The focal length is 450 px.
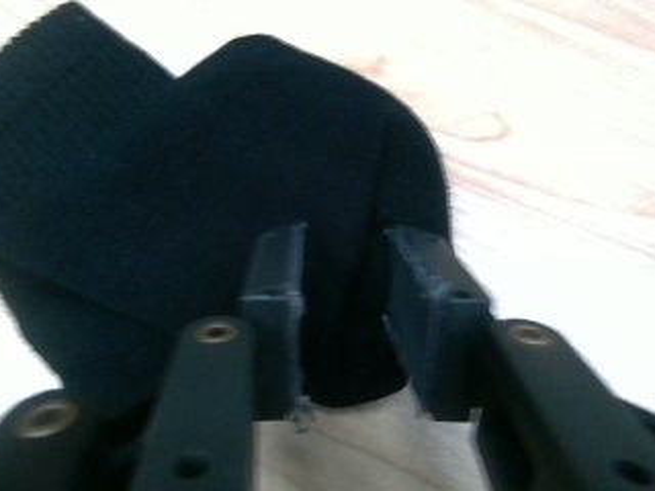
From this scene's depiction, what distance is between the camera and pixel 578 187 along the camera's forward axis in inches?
5.14

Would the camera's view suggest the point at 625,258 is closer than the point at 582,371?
No

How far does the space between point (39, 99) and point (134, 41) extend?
0.040 m

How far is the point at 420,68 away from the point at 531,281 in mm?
72

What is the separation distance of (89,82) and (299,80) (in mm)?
55

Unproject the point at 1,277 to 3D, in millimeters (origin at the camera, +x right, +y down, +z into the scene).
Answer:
(-72, 7, 93)

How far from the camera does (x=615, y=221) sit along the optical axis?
0.127 m

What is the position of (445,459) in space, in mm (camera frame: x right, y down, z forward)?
(27, 49, 103)

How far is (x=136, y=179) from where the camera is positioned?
10.1cm

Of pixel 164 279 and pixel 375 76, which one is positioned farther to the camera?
pixel 375 76

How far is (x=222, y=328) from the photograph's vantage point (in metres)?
0.072

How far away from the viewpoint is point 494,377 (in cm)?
6.8

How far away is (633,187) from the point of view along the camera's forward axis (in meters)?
0.132

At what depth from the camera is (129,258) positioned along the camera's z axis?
95 mm

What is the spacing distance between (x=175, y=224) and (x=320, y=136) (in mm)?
42

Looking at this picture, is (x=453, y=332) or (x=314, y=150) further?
(x=314, y=150)

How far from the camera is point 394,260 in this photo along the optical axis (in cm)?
9.3
